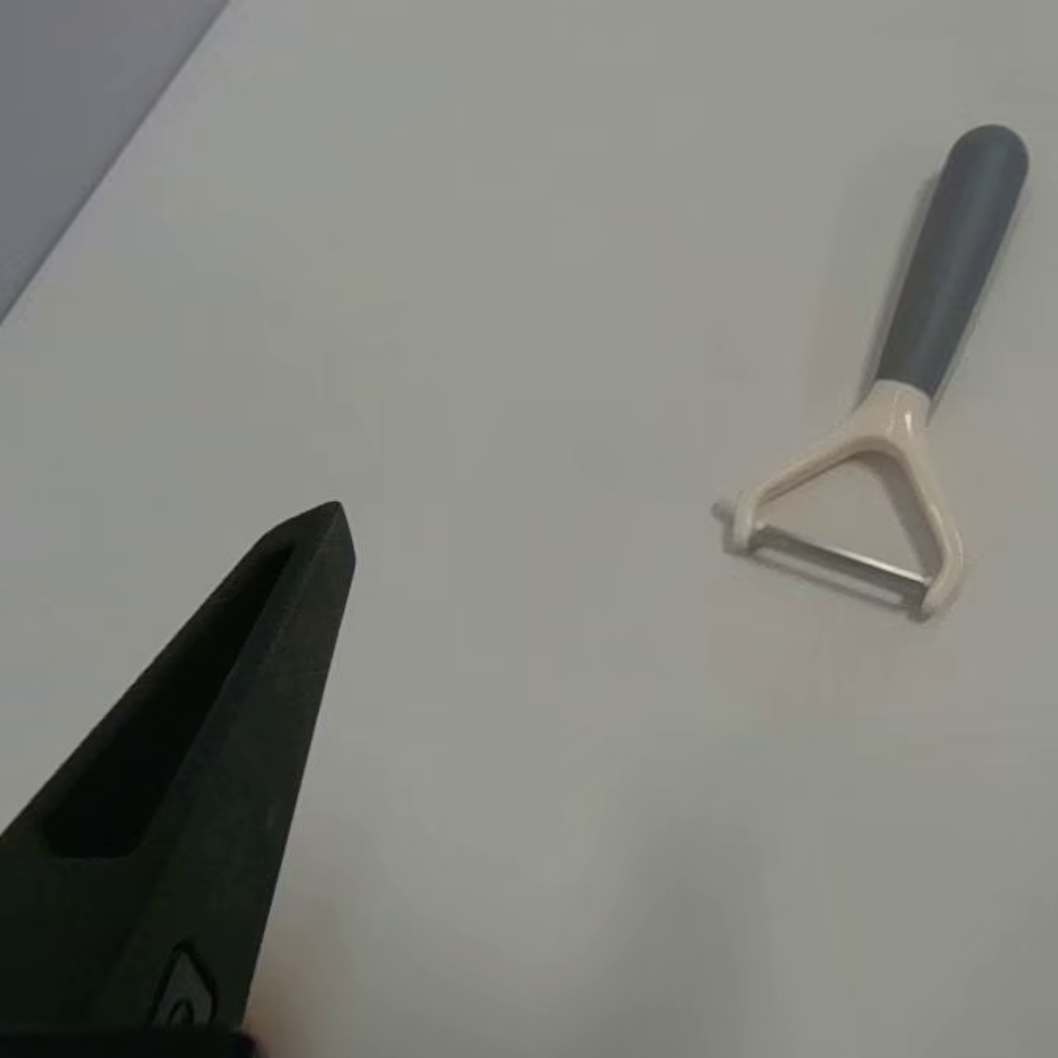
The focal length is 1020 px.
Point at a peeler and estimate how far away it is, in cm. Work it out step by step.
Pixel: (882, 429)
Edges: (838, 568), (990, 126)
Apparent size = sqrt((990 - 838)**2 + (568 - 126)**2) = 467 px
Physical size ~ 13.4 cm
Distance from the camera = focal length * physical size / apparent size = 1020 * 13.4 / 467 = 29.3 cm
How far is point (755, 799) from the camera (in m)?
0.28
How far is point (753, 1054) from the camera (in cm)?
27.0
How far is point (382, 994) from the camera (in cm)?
29.5
